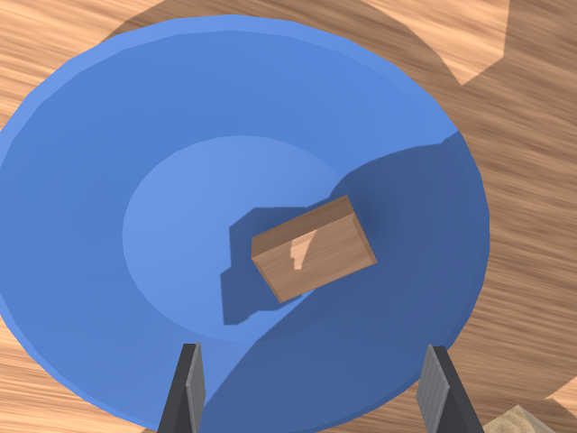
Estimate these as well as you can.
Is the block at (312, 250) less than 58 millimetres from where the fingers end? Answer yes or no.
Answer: yes
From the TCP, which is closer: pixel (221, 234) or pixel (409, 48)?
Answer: pixel (221, 234)
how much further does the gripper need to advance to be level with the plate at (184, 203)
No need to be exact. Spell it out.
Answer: twenty-five millimetres
